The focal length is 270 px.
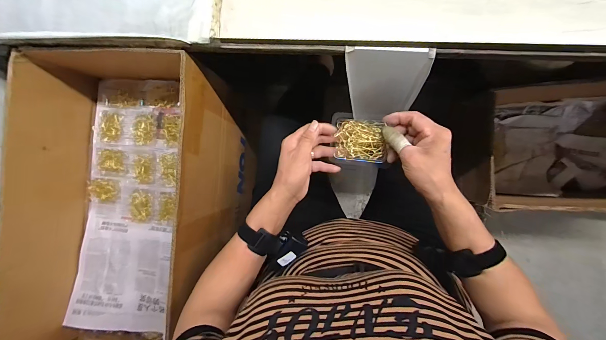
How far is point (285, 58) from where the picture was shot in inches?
27.64

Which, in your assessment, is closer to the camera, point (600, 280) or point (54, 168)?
point (54, 168)

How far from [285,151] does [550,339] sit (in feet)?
1.238

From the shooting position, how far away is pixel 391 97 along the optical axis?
0.416 m

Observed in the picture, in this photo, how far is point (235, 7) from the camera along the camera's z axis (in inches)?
15.29

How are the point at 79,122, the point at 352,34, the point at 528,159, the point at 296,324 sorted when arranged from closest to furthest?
the point at 296,324 < the point at 352,34 < the point at 79,122 < the point at 528,159

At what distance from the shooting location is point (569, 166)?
0.937 m

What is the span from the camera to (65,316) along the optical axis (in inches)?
22.50

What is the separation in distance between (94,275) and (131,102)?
1.286ft

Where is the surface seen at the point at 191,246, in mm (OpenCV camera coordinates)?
(-190, 131, 457)

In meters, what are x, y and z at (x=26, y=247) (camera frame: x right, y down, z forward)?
(-0.510, 0.143, 0.496)

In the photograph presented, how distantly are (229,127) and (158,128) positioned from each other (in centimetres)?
14.8

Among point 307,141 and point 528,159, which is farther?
point 528,159

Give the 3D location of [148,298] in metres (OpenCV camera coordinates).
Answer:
(-0.334, 0.277, 0.579)

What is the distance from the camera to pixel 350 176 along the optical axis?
107.0cm

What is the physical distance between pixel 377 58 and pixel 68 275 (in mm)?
746

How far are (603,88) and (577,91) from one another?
71mm

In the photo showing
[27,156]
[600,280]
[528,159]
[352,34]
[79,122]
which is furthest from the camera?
[600,280]

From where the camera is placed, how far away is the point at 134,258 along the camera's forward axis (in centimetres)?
59.8

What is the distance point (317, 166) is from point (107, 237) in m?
0.519

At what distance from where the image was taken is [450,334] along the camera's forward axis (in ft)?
0.802

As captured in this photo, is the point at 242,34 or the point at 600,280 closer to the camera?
the point at 242,34

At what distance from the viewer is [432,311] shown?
10.33 inches
